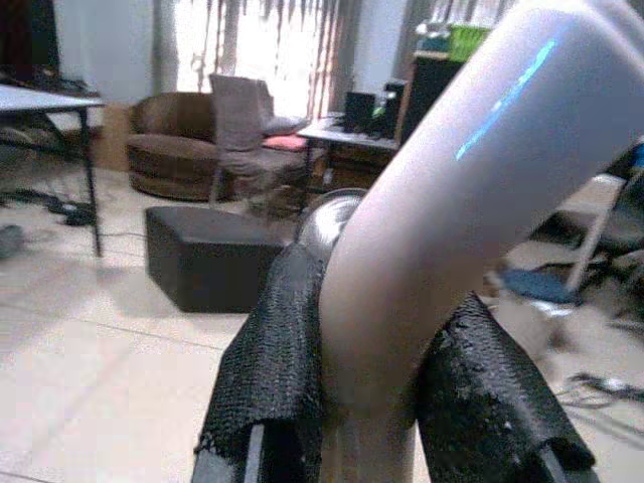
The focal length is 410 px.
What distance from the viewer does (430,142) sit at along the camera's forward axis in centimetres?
6.0

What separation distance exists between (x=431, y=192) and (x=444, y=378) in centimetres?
2.9

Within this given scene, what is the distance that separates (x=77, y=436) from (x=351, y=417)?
1.073 metres

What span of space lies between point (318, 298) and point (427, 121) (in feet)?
0.113

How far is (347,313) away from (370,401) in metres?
0.017

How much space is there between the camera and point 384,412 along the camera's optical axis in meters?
0.070

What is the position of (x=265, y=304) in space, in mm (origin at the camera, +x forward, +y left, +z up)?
(70, 10, -11)

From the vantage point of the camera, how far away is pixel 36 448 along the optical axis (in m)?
0.867

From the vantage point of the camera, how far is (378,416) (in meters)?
0.070

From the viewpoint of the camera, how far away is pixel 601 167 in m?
0.063

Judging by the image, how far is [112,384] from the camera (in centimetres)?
102.6

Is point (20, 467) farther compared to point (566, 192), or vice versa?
point (20, 467)

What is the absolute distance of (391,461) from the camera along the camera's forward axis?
7.6cm

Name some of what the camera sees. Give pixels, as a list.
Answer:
- brown sofa (176, 142)
- bent grey dustpan handle (453, 191)

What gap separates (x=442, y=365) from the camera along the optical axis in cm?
6.4

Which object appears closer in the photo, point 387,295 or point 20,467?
point 387,295

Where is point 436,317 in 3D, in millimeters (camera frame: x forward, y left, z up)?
(62, -17, -12)
